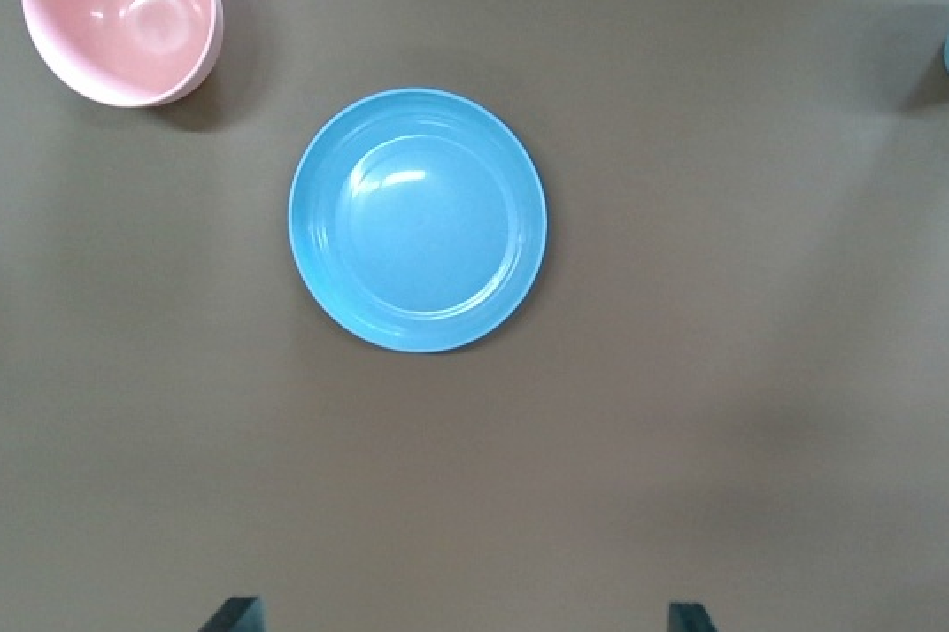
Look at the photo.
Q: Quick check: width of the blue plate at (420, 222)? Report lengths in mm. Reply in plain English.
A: Probably around 202 millimeters.
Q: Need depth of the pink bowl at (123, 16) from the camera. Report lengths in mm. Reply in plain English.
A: Its depth is about 516 millimeters.
